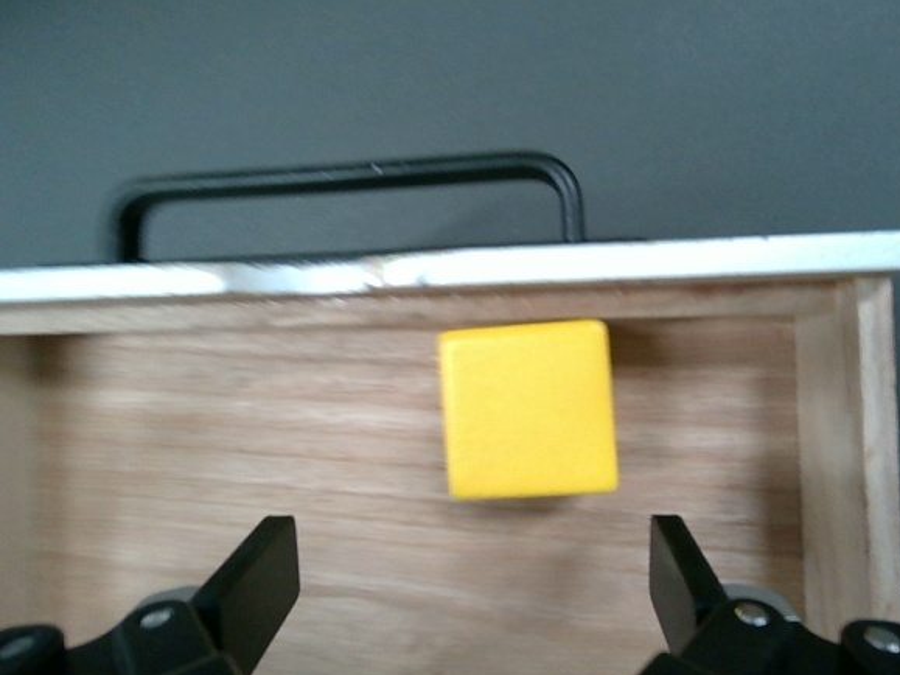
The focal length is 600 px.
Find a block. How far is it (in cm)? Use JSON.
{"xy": [526, 388], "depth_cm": 17.9}
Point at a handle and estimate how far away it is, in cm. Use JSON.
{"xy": [143, 196], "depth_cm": 21.1}
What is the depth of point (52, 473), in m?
0.249
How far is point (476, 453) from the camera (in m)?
0.180
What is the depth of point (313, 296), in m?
0.179
